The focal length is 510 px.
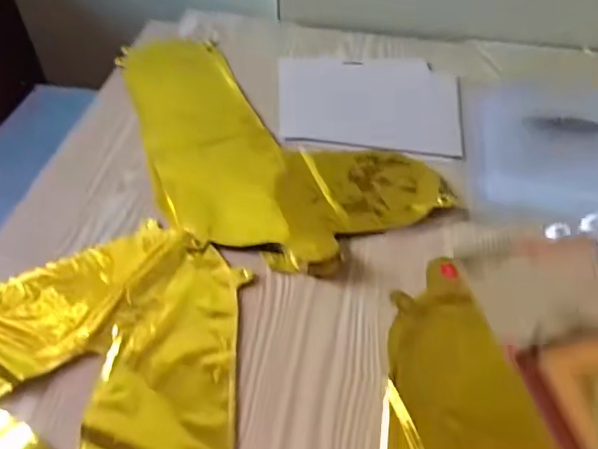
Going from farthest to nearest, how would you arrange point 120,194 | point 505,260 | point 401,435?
point 120,194
point 401,435
point 505,260

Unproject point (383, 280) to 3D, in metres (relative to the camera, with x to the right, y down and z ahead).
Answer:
(0.071, 0.047, 0.430)

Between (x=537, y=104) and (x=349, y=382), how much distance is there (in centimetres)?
45.6

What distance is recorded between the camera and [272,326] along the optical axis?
398mm

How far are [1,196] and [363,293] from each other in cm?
40.3

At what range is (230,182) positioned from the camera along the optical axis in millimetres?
508

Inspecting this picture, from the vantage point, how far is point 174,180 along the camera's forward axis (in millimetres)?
510

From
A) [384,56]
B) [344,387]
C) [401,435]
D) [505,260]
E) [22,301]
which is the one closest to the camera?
[505,260]

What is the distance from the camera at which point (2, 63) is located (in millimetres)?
649

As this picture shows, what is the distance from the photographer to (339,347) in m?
0.388

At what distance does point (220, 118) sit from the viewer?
58.6 cm

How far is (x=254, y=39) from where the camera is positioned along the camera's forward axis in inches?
28.64

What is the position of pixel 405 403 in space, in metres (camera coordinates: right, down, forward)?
(0.072, 0.121, 0.346)

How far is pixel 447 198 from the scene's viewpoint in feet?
1.562

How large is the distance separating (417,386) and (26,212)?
1.239ft

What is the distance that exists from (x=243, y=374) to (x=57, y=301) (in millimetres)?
181

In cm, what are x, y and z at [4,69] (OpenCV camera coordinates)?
(-37.6, -19.8, 65.3)

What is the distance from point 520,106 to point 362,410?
466 mm

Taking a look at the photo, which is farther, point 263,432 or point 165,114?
point 165,114

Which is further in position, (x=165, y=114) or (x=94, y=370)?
(x=165, y=114)

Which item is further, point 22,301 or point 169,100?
point 169,100

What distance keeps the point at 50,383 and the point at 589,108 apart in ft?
2.094

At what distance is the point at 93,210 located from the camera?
1.588 feet
